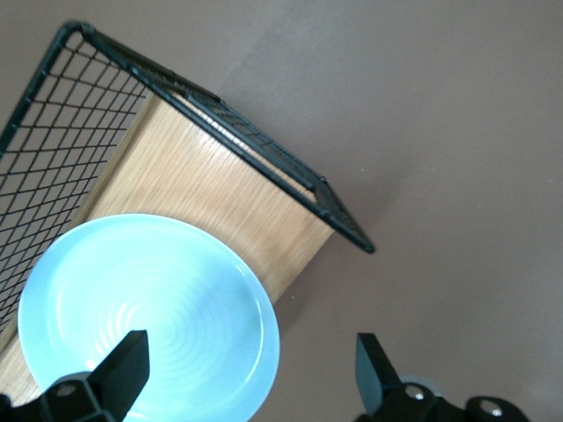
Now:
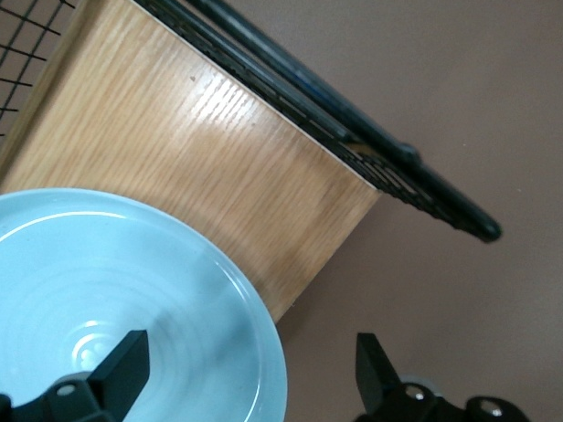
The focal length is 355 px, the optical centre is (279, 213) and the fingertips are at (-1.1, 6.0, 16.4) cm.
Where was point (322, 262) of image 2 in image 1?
[304, 263]
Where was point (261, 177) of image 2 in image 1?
[263, 206]
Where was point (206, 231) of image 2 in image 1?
[226, 240]
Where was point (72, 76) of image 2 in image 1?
[141, 140]
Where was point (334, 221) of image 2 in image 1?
[313, 235]
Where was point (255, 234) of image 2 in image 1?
[259, 243]
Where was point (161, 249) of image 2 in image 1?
[197, 252]
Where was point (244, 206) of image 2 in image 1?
[252, 225]
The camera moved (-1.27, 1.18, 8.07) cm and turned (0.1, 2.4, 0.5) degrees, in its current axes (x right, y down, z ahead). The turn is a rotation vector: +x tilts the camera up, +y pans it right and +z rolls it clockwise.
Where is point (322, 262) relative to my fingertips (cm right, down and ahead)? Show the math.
Match in image 1: (304, 263)
Lens distortion: small
Corrected for the turn = (304, 263) rotated by (-0.1, -2.4, -0.5) degrees = (290, 263)
Parallax in x = 290 − 322 = -32 px
Pixels from centre = 290 − 279 = 11 px
Depth = (focal length × move right − pixels from centre × move ahead) ÷ parallax = (355 × (-1.27) − 11 × 8.07) ÷ (-32) = (-450.85 − 88.77) ÷ (-32) = -539.62 ÷ (-32) = 16.9 cm
Right of the camera = (x − centre x) × depth ÷ focal length = (322 − 279) × 16.9 ÷ 355 = 2.0 cm
Down from the camera = (y − centre y) × depth ÷ focal length = (262 − 213) × 16.9 ÷ 355 = 2.3 cm
Offset = (right, down, depth) − fingertips = (2.0, 2.3, 16.9) − (-1.1, 6.0, 16.4) = (3.1, -3.7, 0.5) cm
Between the fingers? no
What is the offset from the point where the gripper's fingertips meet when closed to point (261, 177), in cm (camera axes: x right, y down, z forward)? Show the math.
Match in image 1: (263, 206)
Lens distortion: small
Corrected for the turn = (263, 206) rotated by (-0.1, -2.4, -0.5) degrees = (248, 207)
Parallax in y = 207 − 177 = 30 px
Pixels from centre = 207 − 213 = -6 px
Depth = (focal length × move down − pixels from centre × move ahead) ÷ parallax = (355 × 1.18 − (-6) × 8.07) ÷ 30 = (418.9 − (-48.42)) ÷ 30 = 467.32 ÷ 30 = 15.6 cm
Right of the camera = (x − centre x) × depth ÷ focal length = (261 − 279) × 15.6 ÷ 355 = -0.8 cm
Down from the camera = (y − centre y) × depth ÷ focal length = (177 − 213) × 15.6 ÷ 355 = -1.6 cm
Offset = (right, down, depth) − fingertips = (-0.8, -1.6, 15.6) − (-1.1, 6.0, 16.4) = (0.3, -7.6, -0.8) cm
Between the fingers? no
